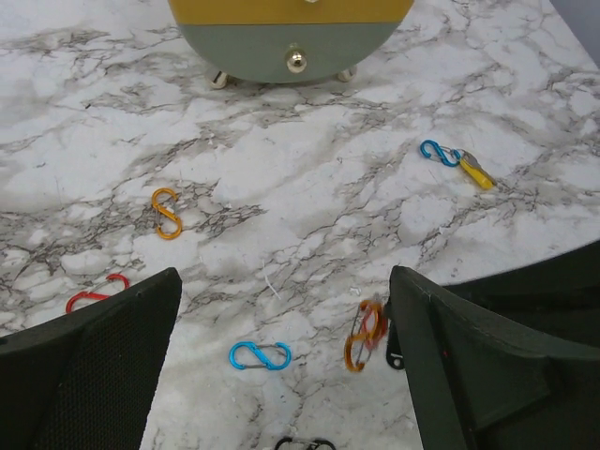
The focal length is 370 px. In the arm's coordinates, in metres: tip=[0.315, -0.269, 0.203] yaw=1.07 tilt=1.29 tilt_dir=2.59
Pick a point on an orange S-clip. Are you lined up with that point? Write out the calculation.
Orange S-clip: at (161, 210)
Going straight down, the gripper lands at: (257, 338)
Gap right in the image ≈ -0.094 m
Gap up in the image ≈ 0.112 m
Image right, in the arm's axes = (cos(yaw), sin(yaw)) = (cos(1.07), sin(1.07)) = (0.480, 0.877)
Image up, in the arm's axes = (-sin(yaw), cos(yaw)) = (-0.877, 0.480)
Move = gap right × image right + gap up × image up = -0.094 × (0.480, 0.877) + 0.112 × (-0.877, 0.480) = (-0.143, -0.029) m
Target = tip + move = (0.315, -0.269) + (-0.143, -0.029) = (0.172, -0.298) m
Length of the move = √((-0.143)² + (-0.029)²) = 0.146 m
Lined up (within 0.02 m)? 0.146 ≥ 0.02, so no
